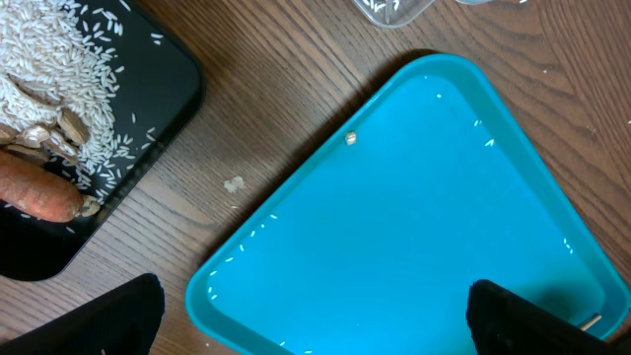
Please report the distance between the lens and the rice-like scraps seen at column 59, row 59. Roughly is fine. 192 mm
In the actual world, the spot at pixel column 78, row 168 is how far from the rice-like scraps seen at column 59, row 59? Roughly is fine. 70 mm
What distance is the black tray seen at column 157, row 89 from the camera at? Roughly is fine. 210 mm
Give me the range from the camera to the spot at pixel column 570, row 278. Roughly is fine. 345 mm
